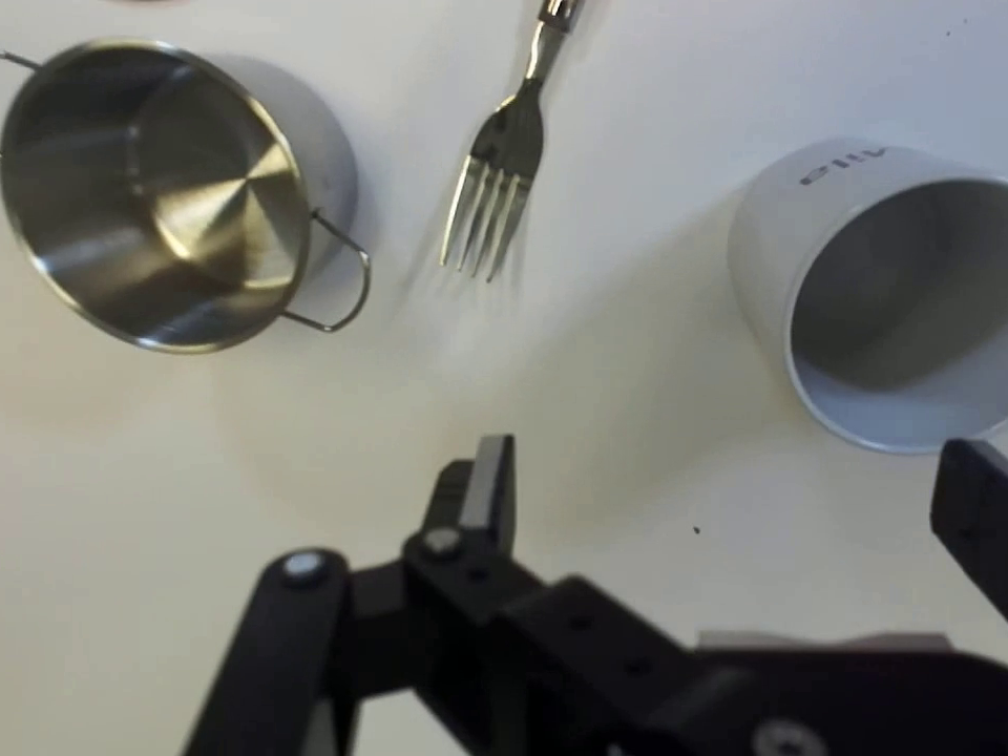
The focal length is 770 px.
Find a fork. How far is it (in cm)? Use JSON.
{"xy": [504, 159], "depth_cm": 29.2}
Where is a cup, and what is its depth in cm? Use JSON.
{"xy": [924, 290], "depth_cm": 28.5}
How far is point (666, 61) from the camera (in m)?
0.279
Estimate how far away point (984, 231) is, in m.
0.251
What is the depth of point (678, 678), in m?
0.083
